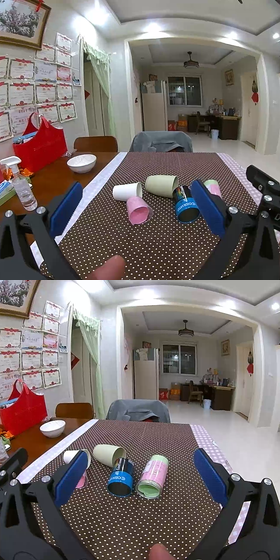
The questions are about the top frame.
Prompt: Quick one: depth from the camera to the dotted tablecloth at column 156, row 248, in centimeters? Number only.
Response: 23.7

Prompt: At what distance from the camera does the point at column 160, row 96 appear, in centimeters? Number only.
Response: 376.7

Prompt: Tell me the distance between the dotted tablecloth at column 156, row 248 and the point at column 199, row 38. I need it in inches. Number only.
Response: 119.2

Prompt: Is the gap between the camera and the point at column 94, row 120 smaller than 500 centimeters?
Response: Yes.

